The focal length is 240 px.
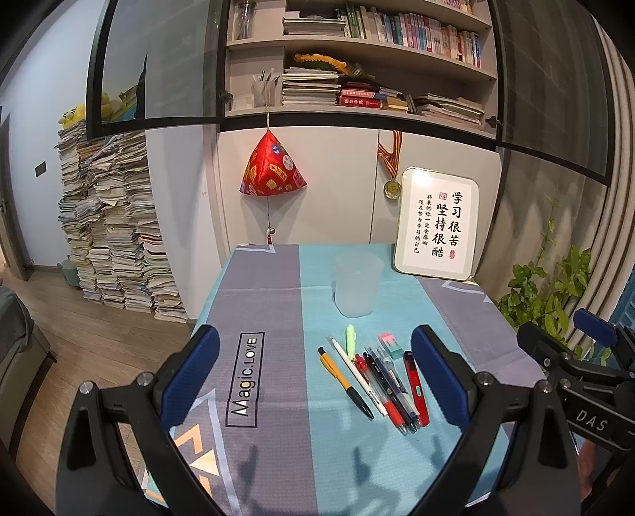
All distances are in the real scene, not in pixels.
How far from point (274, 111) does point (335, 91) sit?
0.208 meters

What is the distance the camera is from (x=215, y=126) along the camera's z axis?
0.652 metres

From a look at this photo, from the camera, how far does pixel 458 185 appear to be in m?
0.478

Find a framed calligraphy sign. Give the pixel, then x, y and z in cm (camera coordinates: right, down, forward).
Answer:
(437, 224), at (26.4, -7.7, 49.7)

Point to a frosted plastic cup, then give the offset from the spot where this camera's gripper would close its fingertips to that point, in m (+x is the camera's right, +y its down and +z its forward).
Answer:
(356,284), offset (0.058, 0.004, 0.241)

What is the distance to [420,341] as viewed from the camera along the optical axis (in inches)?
3.94

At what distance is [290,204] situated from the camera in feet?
2.614

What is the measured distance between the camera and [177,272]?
0.844m

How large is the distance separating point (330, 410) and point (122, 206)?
109.9 centimetres

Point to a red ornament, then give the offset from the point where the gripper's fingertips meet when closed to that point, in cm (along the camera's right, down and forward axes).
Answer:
(272,169), offset (-12.3, -27.3, 47.6)

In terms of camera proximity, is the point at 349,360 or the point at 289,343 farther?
the point at 289,343

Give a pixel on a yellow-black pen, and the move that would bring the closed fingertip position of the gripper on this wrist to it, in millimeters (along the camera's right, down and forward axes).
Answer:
(344, 382), offset (34, 126, 157)

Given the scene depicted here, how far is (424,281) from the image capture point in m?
0.495

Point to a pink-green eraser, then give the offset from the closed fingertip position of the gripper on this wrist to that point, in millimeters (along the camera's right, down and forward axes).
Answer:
(390, 342), offset (108, 91, 211)

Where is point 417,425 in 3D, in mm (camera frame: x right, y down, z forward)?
(118, 201, 226)

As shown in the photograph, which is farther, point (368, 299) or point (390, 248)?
point (390, 248)

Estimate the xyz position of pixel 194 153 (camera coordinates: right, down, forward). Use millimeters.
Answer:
(-385, -328, 629)

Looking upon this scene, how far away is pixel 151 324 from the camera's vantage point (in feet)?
3.279

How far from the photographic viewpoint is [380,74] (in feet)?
2.558

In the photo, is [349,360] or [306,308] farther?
[306,308]

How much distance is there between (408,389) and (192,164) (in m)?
0.789

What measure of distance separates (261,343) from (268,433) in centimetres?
14.8
